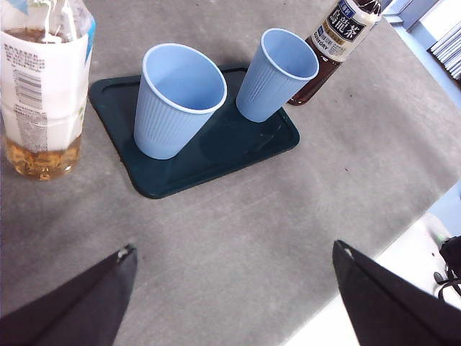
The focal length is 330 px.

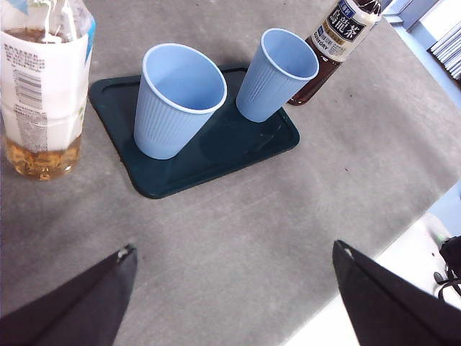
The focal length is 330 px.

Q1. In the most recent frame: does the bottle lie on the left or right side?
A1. right

